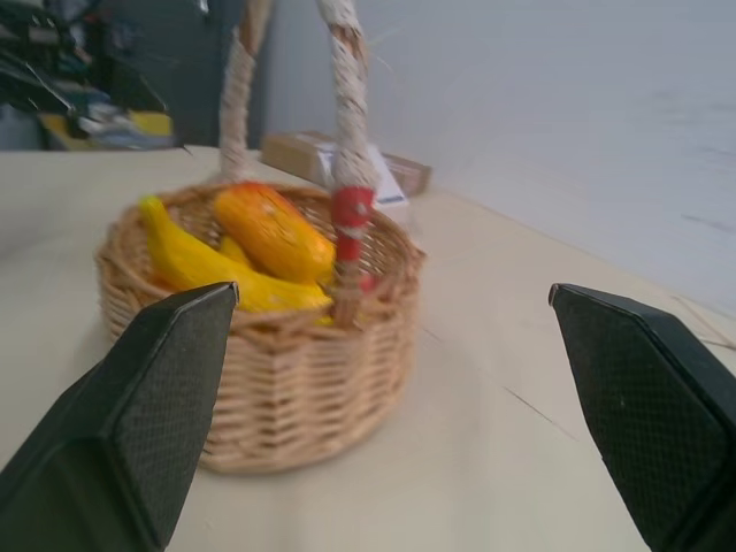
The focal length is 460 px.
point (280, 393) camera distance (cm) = 21.7
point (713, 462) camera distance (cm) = 5.8
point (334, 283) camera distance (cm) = 19.5
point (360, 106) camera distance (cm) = 17.8
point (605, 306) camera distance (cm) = 8.1
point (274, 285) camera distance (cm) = 29.5
